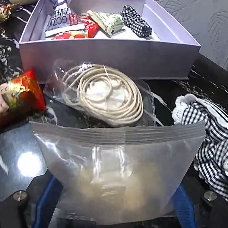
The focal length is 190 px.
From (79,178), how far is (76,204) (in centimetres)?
2.5

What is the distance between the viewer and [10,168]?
0.144 meters

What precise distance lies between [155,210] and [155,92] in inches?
6.13

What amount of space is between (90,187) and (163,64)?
0.608 ft

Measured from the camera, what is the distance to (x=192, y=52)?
0.217m

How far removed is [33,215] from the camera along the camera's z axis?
66 millimetres

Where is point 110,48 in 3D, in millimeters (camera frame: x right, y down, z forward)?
(-4, -72, 193)

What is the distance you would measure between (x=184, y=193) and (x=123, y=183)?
0.103 feet

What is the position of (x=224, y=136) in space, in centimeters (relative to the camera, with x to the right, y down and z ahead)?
(9.5, 1.9, 13.8)

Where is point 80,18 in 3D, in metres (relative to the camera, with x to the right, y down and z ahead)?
(-0.064, -0.180, 0.312)

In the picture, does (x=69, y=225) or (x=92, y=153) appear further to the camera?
(x=69, y=225)

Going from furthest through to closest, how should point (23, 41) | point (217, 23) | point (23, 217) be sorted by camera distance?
1. point (217, 23)
2. point (23, 41)
3. point (23, 217)

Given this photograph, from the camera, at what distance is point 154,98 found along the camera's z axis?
22.1 cm

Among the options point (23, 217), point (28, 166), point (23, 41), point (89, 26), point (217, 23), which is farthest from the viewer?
point (217, 23)

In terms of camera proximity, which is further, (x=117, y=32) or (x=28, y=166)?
(x=117, y=32)

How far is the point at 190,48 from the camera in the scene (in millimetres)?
212

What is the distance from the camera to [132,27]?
314mm

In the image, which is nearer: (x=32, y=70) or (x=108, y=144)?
(x=108, y=144)

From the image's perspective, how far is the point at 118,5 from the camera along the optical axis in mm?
350

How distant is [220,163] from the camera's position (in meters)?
0.135

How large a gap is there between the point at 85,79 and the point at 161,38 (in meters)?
0.193

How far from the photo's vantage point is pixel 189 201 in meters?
0.074

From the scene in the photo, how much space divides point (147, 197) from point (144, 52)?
0.537ft
